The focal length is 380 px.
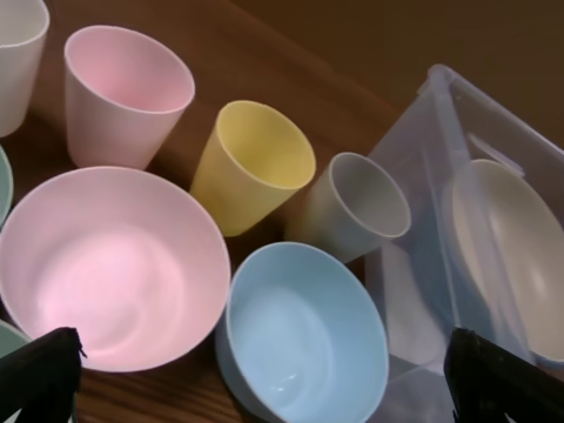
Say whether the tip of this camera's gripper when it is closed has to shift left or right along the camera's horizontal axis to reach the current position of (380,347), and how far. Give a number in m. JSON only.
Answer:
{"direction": "right", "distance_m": 0.072}

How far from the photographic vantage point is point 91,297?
22.3 cm

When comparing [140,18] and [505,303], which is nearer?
[505,303]

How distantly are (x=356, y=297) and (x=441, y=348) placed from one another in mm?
133

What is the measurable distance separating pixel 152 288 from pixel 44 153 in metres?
0.12

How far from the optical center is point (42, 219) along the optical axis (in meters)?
0.21

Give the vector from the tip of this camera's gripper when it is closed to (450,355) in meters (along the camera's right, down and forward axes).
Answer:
(0.047, 0.002, 0.001)

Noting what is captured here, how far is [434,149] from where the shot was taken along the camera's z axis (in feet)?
1.04

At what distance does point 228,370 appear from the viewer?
0.22 metres

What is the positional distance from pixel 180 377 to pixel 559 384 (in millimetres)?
205

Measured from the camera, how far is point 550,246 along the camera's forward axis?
0.43 meters

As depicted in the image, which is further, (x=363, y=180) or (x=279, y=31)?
(x=279, y=31)

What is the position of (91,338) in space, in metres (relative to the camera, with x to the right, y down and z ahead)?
(-0.109, 0.073, 0.211)

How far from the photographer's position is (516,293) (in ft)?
1.39

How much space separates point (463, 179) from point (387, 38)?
0.37m

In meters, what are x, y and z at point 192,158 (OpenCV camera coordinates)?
(-0.079, -0.047, 0.331)

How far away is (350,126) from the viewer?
51.1cm

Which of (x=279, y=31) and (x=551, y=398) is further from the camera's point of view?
(x=279, y=31)

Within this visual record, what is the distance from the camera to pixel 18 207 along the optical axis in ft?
0.60

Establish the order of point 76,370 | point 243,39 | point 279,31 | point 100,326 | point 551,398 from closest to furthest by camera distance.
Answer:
point 551,398, point 76,370, point 100,326, point 243,39, point 279,31

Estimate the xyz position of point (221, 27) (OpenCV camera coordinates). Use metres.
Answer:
(-0.077, -0.234, 0.480)

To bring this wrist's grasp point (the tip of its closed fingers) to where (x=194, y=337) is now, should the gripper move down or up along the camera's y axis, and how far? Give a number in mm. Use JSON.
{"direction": "down", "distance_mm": 35}

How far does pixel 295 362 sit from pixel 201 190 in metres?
0.14

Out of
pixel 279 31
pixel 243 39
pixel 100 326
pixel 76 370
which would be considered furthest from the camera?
pixel 279 31

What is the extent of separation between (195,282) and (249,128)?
0.12 meters

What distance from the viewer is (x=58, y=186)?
0.21m

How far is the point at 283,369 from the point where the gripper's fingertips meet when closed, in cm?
18.4
